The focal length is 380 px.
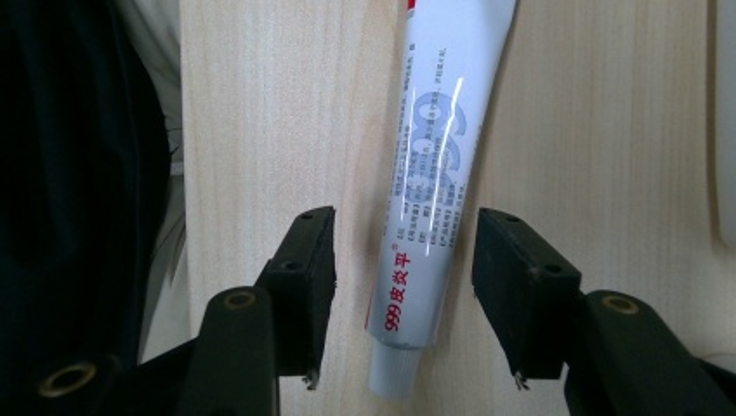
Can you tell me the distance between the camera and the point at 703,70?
0.368 feet

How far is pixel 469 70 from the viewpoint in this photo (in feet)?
0.363

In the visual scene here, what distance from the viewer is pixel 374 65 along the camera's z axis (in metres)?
0.125

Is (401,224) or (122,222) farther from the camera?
(122,222)

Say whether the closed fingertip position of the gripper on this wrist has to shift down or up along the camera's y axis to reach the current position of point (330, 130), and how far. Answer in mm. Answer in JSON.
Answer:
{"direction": "up", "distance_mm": 33}

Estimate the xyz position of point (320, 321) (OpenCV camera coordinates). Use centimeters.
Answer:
(-1.0, 2.4, 8.1)

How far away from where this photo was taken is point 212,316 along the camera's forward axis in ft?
0.207

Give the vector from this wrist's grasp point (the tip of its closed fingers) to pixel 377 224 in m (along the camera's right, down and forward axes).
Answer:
(-0.005, -0.001, 0.015)

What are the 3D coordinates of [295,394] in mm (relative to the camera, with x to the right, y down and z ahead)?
(-25, 66, 133)

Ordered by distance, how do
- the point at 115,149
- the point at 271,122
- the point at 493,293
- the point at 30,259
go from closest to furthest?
the point at 493,293 → the point at 271,122 → the point at 30,259 → the point at 115,149

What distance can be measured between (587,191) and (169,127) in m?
0.224

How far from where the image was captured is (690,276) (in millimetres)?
116

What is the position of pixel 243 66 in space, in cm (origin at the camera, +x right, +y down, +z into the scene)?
(-4.3, -4.9, 13.0)

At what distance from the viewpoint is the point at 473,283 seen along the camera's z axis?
0.404 feet

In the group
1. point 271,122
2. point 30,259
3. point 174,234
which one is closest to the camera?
point 271,122

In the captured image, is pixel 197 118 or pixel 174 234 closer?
pixel 197 118

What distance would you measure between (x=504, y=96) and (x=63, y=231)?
0.203 m

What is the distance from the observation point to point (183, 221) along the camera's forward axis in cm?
23.4

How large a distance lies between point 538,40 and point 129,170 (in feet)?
0.666

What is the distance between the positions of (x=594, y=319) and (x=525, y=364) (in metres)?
0.018

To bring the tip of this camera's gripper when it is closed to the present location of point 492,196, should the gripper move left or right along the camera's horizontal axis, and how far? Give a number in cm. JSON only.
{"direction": "right", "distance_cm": 3.2}

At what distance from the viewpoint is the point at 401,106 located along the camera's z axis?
0.373ft

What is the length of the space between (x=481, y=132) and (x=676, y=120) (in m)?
0.058

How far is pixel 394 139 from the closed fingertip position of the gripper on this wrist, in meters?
0.032

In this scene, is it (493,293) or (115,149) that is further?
(115,149)

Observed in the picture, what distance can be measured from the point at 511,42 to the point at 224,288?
0.127 metres

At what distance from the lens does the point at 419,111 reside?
0.360 ft
